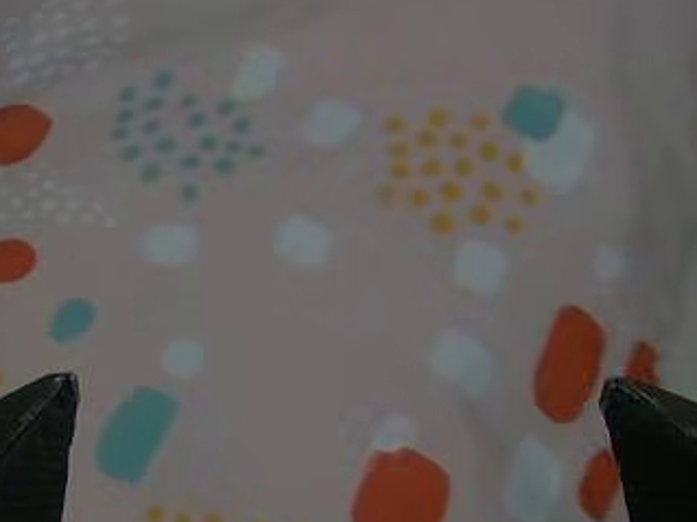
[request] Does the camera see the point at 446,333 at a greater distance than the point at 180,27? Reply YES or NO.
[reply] NO.
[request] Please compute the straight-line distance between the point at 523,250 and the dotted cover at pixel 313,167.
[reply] 7.6cm.
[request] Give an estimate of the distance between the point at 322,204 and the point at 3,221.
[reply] 10.9cm.
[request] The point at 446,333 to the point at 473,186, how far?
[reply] 5.9cm.
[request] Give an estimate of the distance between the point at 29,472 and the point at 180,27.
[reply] 29.5cm.
